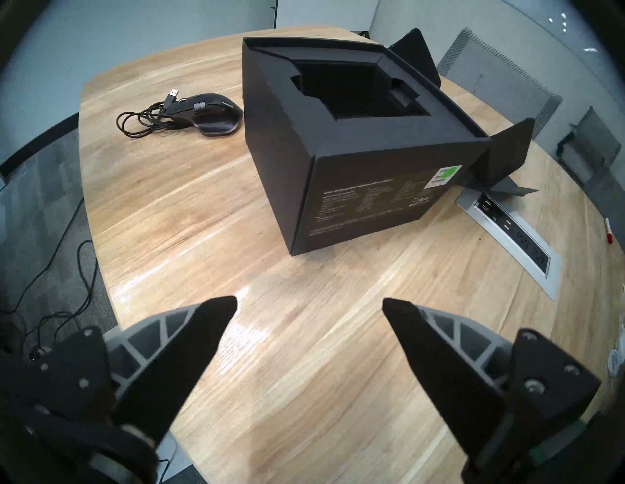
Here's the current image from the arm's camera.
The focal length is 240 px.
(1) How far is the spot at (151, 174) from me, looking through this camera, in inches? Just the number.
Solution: 12.4
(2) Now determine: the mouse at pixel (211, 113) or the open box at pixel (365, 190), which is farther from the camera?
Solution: mouse
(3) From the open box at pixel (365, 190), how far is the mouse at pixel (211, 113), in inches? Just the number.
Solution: 11.4
